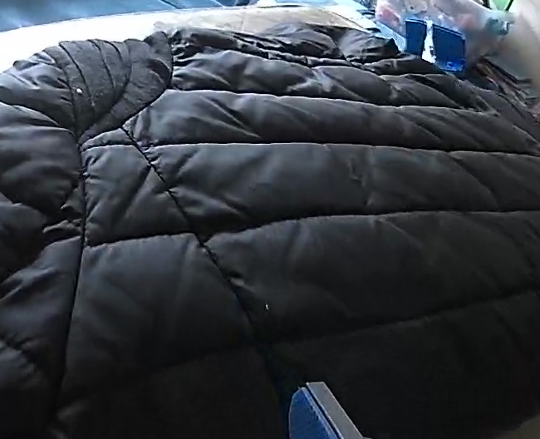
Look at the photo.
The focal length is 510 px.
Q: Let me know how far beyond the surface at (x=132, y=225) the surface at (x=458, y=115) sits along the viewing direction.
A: Close to 18.0 cm.
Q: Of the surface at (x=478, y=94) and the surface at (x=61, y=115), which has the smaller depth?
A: Looks like the surface at (x=61, y=115).
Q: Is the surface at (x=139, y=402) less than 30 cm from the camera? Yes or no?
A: yes
